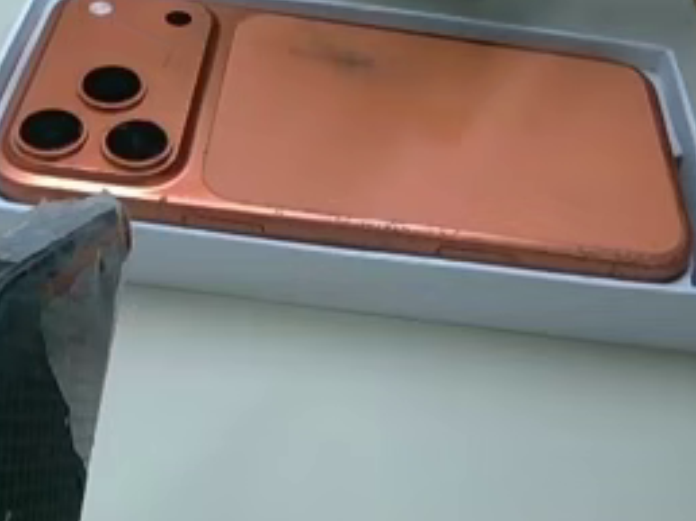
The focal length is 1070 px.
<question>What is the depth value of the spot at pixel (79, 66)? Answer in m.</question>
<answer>Roughly 0.261 m</answer>
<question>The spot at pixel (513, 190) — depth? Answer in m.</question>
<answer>Roughly 0.251 m</answer>
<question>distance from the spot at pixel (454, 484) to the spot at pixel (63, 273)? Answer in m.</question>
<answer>Roughly 0.141 m</answer>
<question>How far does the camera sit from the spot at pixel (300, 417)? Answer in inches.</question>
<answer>Roughly 8.6 in</answer>
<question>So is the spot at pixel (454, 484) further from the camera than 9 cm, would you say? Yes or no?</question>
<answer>Yes</answer>
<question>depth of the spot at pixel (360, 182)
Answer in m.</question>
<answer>Roughly 0.246 m</answer>
